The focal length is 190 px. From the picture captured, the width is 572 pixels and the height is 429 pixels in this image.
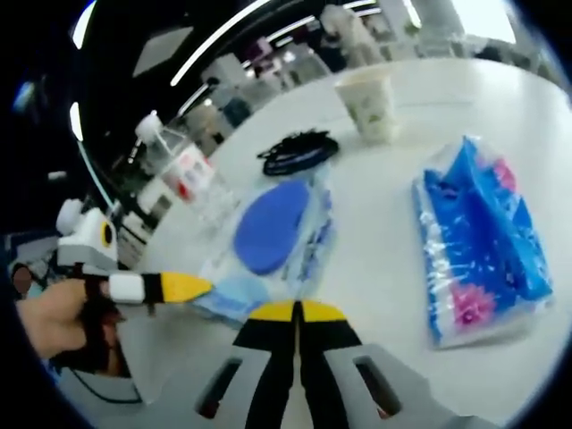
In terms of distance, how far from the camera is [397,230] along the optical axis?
0.420ft

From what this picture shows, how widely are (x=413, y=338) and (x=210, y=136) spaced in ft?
17.020

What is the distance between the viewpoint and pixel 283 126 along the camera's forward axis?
1.350 feet

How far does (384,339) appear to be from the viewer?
8.6cm

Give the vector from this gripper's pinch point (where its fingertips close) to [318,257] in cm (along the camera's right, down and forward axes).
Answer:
(0.6, -2.4, 1.6)

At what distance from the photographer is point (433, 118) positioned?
18.7cm

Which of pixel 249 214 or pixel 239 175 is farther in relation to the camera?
pixel 239 175

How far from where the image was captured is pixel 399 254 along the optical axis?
11.6 cm

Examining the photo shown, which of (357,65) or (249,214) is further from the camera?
(357,65)

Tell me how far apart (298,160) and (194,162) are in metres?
0.122

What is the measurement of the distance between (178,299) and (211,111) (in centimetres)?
511.1

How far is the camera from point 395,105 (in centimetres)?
25.2

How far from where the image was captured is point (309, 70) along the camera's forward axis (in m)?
1.776

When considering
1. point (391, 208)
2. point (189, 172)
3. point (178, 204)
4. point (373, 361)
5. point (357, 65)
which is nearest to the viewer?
point (373, 361)

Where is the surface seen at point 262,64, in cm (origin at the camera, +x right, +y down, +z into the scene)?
(-55.4, -252.1, 236.6)

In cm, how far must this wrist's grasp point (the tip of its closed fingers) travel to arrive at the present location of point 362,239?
5.6

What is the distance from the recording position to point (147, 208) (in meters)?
1.442

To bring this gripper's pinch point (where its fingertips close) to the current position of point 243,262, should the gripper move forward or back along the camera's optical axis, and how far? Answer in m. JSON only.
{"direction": "forward", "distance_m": 0.043}

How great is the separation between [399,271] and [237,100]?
3.477 metres

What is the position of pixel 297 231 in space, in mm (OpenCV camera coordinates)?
(1, 12, 165)

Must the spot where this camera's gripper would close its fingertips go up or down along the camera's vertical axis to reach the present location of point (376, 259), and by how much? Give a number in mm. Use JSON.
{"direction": "up", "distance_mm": 25}

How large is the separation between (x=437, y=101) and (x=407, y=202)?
0.242 metres

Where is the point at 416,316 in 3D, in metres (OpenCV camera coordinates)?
(0.072, 0.059, 0.084)

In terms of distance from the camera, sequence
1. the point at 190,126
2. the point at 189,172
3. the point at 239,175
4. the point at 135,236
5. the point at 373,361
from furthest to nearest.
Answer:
the point at 190,126 → the point at 135,236 → the point at 239,175 → the point at 189,172 → the point at 373,361

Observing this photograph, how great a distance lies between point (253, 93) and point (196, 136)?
2.659m

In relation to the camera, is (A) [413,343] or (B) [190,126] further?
(B) [190,126]

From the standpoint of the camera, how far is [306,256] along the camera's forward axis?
14.5 cm
